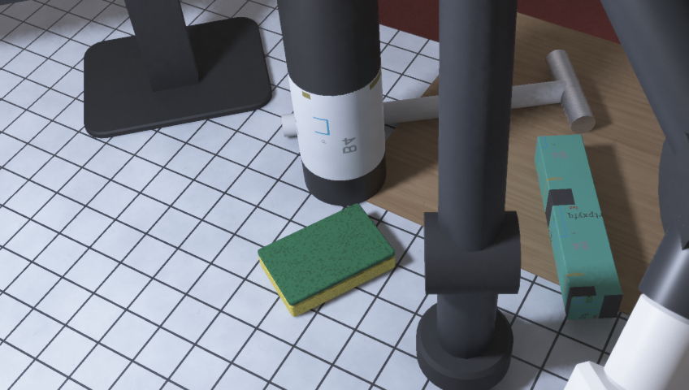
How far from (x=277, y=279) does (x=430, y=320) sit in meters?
0.152

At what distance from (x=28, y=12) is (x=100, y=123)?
27.1cm

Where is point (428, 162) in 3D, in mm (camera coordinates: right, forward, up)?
(90, 941, 35)

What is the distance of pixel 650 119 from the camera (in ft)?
3.150

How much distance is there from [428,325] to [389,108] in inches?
11.27

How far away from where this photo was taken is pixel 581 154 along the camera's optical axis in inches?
34.76

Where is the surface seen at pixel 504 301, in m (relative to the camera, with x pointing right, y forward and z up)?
(0.151, 0.823, -0.100)

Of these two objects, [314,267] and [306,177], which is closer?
[314,267]

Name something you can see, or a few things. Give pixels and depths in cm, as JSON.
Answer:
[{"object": "monitor", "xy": [171, 71], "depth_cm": 101.6}, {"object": "sponge", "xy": [326, 259], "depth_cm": 83.7}]

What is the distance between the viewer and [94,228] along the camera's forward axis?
91.5 cm

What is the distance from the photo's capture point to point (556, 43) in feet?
3.451

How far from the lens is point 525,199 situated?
898 mm

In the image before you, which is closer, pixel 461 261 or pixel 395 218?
pixel 461 261

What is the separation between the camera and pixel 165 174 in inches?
37.77

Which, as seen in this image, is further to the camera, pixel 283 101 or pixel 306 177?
pixel 283 101

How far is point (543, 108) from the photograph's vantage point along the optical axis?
98.2 centimetres

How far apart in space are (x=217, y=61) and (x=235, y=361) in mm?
412

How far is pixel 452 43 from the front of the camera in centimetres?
55.3
